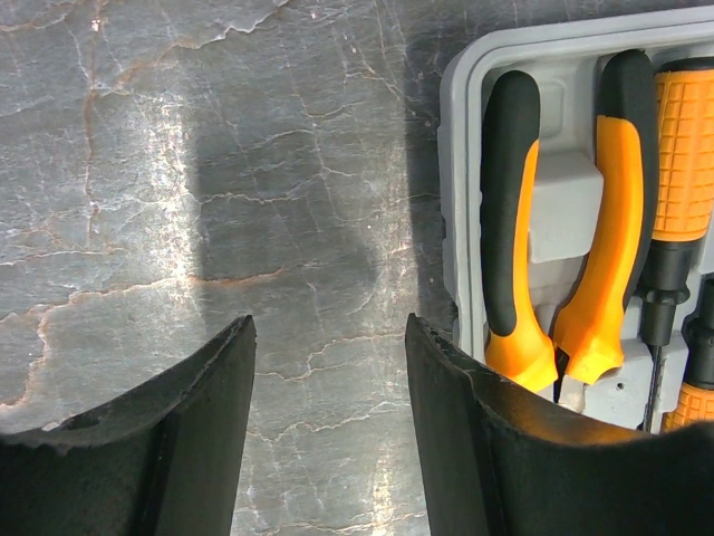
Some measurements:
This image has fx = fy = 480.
1. Give me the depth of the tool kit case at x=459, y=168.
1. 31.3 centimetres 2. 21.1 centimetres 3. 14.3 centimetres
3. 14.3 centimetres
2. What depth does the camera see the pliers at x=509, y=222 at?
1. 69.2 centimetres 2. 24.7 centimetres 3. 14.8 centimetres 4. 41.4 centimetres
3. 14.8 centimetres
3. Where along the depth axis is the screwdriver at x=692, y=134, counting from the camera?
1. 3.4 centimetres 2. 7.1 centimetres 3. 15.1 centimetres 4. 32.0 centimetres
3. 15.1 centimetres
4. distance from the table at x=79, y=168 to the tool kit case at x=459, y=168?
1. 11.3 centimetres 2. 5.2 centimetres
1. 11.3 centimetres
5. Report the depth value at pixel x=402, y=131.
1. 32.4 centimetres 2. 15.6 centimetres
2. 15.6 centimetres
